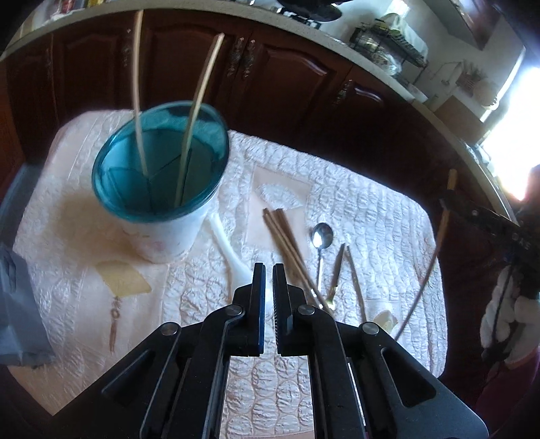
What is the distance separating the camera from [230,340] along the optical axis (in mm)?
65

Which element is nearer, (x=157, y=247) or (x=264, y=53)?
(x=157, y=247)

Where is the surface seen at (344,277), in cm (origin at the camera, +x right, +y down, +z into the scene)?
(12.0, 8.7, 29.9)

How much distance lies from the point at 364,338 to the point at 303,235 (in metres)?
0.258

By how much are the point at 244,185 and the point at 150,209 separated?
15.9cm

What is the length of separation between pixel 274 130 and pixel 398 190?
2.102ft

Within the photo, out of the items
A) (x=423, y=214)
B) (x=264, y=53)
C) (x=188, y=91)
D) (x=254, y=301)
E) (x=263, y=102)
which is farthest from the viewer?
(x=263, y=102)

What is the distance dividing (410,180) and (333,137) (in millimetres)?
418

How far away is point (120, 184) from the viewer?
157 mm

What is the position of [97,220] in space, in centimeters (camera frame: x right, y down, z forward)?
(-21.8, -0.1, 20.1)

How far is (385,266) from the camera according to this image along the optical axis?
0.346 metres

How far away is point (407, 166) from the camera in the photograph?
78.2cm

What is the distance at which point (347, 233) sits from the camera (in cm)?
35.4

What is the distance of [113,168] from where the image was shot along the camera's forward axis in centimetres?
14.8

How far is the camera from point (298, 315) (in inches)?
2.88

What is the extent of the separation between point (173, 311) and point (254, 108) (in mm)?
759

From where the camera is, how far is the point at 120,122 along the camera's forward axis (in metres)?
0.242

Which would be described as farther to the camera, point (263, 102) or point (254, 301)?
point (263, 102)

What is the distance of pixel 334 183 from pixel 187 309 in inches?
11.94

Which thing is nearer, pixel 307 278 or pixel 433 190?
pixel 307 278

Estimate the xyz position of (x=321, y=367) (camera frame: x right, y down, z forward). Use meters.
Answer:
(0.016, 0.043, 0.048)

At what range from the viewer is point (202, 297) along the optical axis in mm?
212

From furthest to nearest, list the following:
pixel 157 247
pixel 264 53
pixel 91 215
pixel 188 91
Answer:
pixel 188 91
pixel 264 53
pixel 91 215
pixel 157 247
